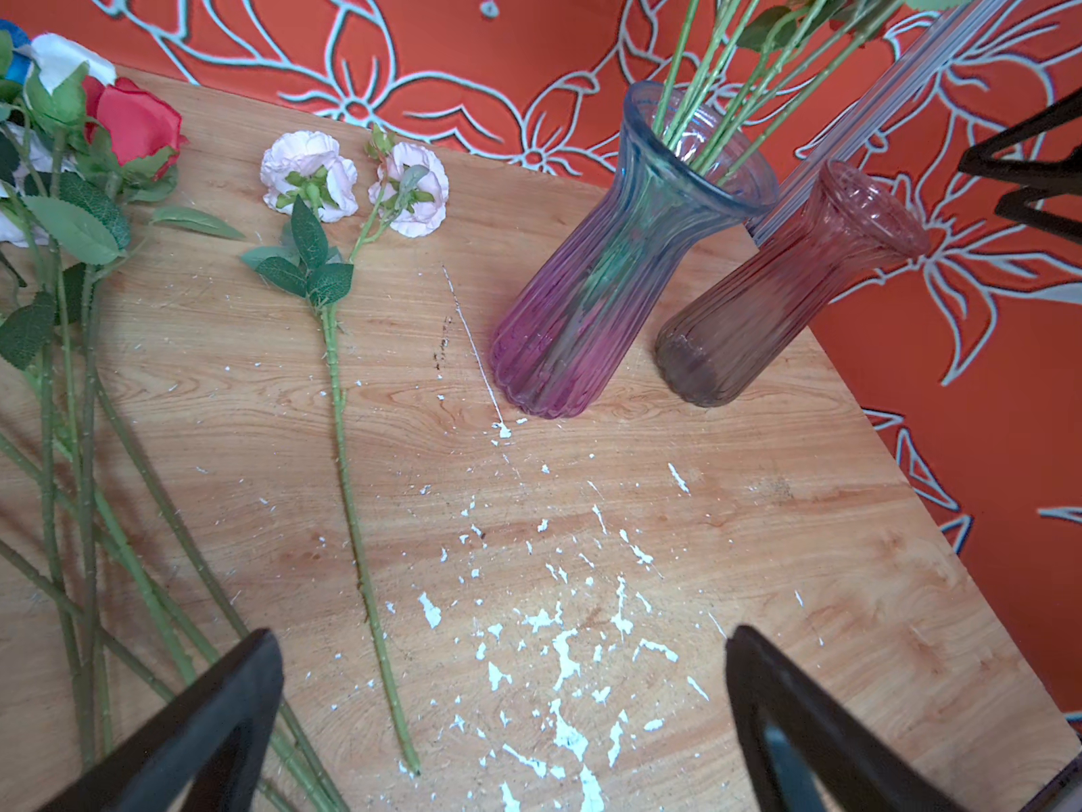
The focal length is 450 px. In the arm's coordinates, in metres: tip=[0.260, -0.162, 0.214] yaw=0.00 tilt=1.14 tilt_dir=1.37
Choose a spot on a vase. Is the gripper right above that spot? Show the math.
Vase: pixel (568, 328)
Where the gripper would land: (354, 709)
Offset right in the image ≈ 0.101 m
Offset up in the image ≈ 0.215 m
Image right, in the arm's axes = (cos(yaw), sin(yaw)) = (cos(0.00), sin(0.00)) = (1.000, 0.000)
Image up, in the arm's axes = (-sin(yaw), cos(yaw)) = (0.000, 1.000)
Move = offset right × image right + offset up × image up = 0.101 × (1.000, 0.000) + 0.215 × (0.000, 1.000) = (0.101, 0.215) m
Goal = tip + move = (0.260, -0.162) + (0.101, 0.215) = (0.361, 0.053) m
Length of the move = √(0.101² + 0.215²) = 0.238 m
Lined up (within 0.02 m)? 0.238 ≥ 0.02, so no
